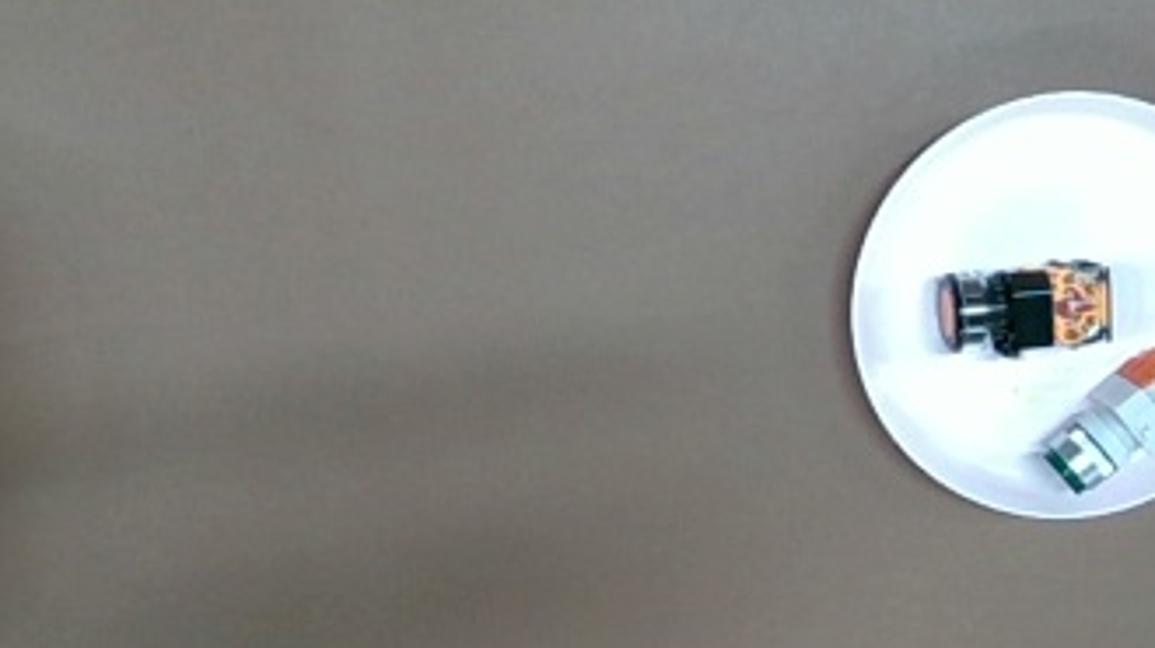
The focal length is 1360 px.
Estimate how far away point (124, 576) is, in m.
0.641
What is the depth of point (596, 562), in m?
0.626
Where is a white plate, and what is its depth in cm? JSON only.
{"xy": [1055, 176], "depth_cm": 58.3}
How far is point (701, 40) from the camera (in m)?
0.590
